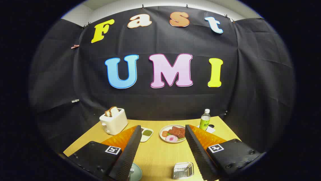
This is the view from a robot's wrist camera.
Operator: Identify whichever of the wooden table at <155, 154> and the spot at pixel <172, 43> lies farther from the camera. Answer in a sentence.
Robot: Depth comparison of the wooden table at <155, 154> and the spot at pixel <172, 43>: the farther is the spot at pixel <172, 43>.
Operator: In this picture, how far from the camera is the bottle at <204, 119> in centimeters? Answer in a sentence.
Robot: The distance from the camera to the bottle at <204, 119> comes out to 50.1 centimetres.
Operator: How long would a straight line from the bottle at <204, 119> to the toaster at <113, 121> be in centimeters? Answer in a sentence.
Robot: The bottle at <204, 119> and the toaster at <113, 121> are 60.0 centimetres apart.
Operator: From where this photo was taken, how far away is the toaster at <113, 121> in centimeters? Answer in a sentence.
Robot: Measured from the camera, the toaster at <113, 121> is 54.6 centimetres away.
Operator: Compute the norm of the vector from the food plate at <173, 134> to the wooden table at <155, 154>. In centimeters, please. Answer in a sentence.
Robot: A string stretched from the food plate at <173, 134> to the wooden table at <155, 154> would measure 20.4 centimetres.
Operator: the food plate at <173, 134> or the spot at pixel <101, 147> nearer to camera
Answer in a sentence.
Robot: Looking at the food plate at <173, 134> and the spot at pixel <101, 147>, what sits nearer the lens is the spot at pixel <101, 147>.
Operator: Tell me how far into the scene the spot at pixel <156, 69> sits, measured from the camera. In centimeters, please. Answer in a sentence.
Robot: The spot at pixel <156, 69> sits 75.1 centimetres from the camera.
Operator: What is the distance between the camera and the spot at pixel <209, 65> in centimeters? Answer in a sentence.
Robot: The camera is separated from the spot at pixel <209, 65> by 73.3 centimetres.
